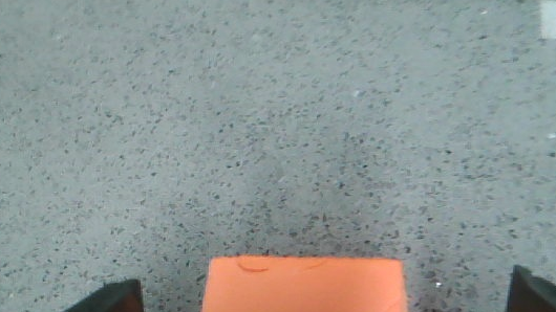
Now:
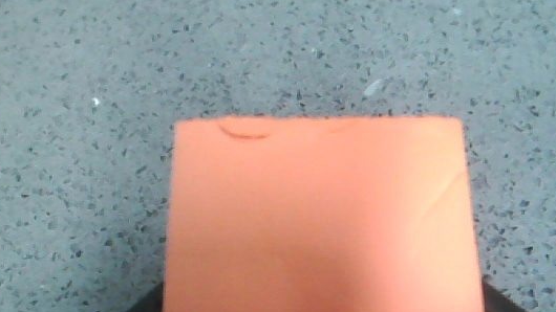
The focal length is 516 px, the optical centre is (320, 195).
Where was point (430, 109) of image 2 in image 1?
[429, 230]
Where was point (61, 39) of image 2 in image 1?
[141, 172]
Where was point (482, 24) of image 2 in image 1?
[469, 162]
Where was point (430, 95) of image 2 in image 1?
[429, 219]
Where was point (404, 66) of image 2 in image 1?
[407, 195]
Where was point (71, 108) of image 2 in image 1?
[147, 227]
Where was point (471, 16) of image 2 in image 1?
[460, 156]
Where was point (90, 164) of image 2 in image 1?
[161, 273]
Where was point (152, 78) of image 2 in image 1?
[210, 203]
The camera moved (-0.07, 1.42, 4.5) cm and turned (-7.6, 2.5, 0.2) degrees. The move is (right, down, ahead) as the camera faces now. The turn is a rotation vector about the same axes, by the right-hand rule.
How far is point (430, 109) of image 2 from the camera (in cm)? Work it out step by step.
Match in image 1: (429, 230)
Lens distortion: small
Without the rotation = (429, 230) rotated by (7.6, -2.5, -0.2) degrees = (406, 161)
Disparity in y = 161 − 109 = 52 px
Pixels from centre = 161 − 195 = -34 px
Depth = (focal length × move down − pixels from centre × move ahead) ÷ disparity = (516 × 1.42 − (-34) × 4.5) ÷ 52 = (732.72 − (-153)) ÷ 52 = 885.72 ÷ 52 = 17.0 cm
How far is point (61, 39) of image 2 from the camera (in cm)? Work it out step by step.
Match in image 1: (141, 172)
Lens distortion: small
Without the rotation = (141, 172) rotated by (7.6, -2.5, -0.2) degrees = (112, 102)
Disparity in y = 102 − 39 = 63 px
Pixels from centre = 102 − 195 = -93 px
Depth = (focal length × move down − pixels from centre × move ahead) ÷ disparity = (516 × 1.42 − (-93) × 4.5) ÷ 63 = (732.72 − (-418.5)) ÷ 63 = 1151.22 ÷ 63 = 18.3 cm
